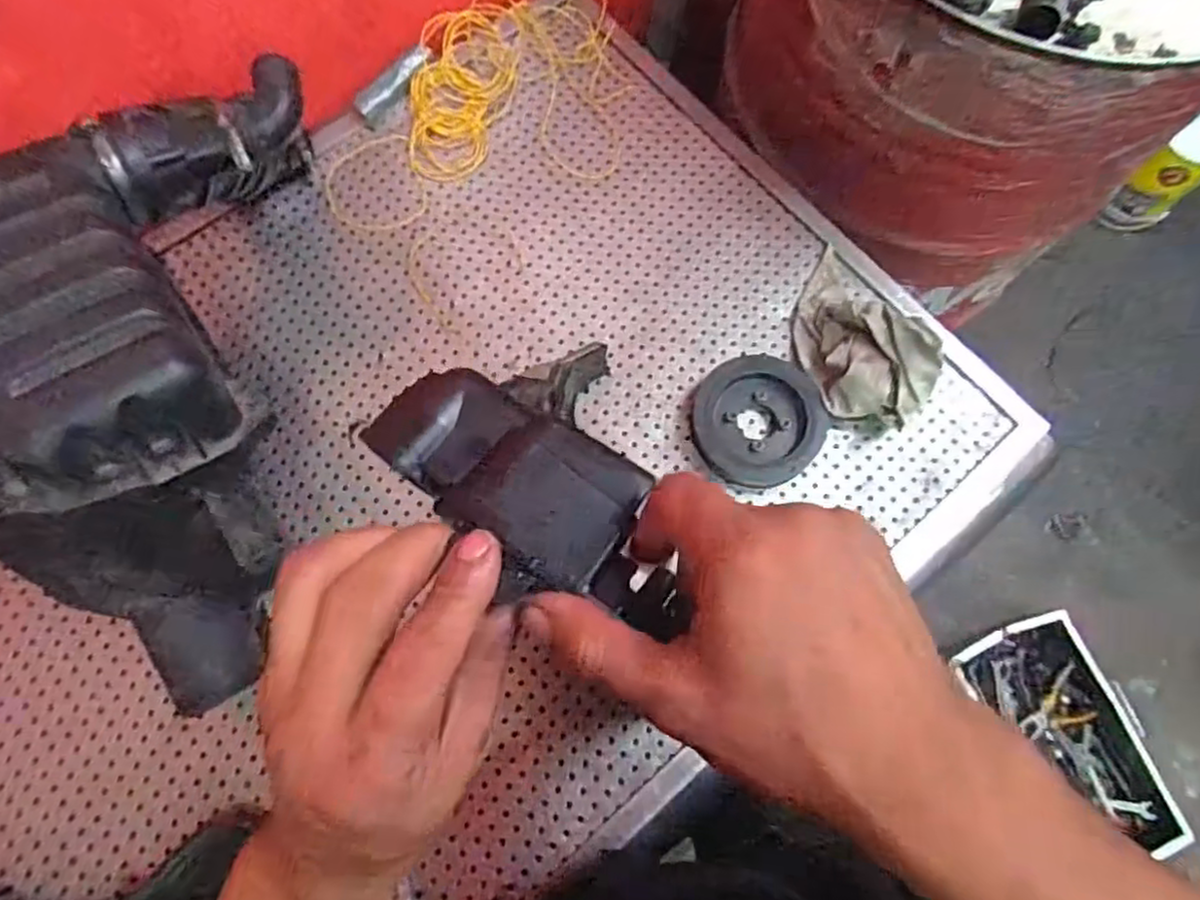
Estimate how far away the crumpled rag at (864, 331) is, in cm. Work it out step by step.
Opposite edges: (796, 300), (925, 403)
Real size ≈ 17.6 cm
Apparent size = √((925 - 796)² + (403 - 300)²) = 165 px
Focal length ≈ 700 px
Depth = focal length · real size / apparent size = 700 · 17.6 / 165 = 74.7 cm
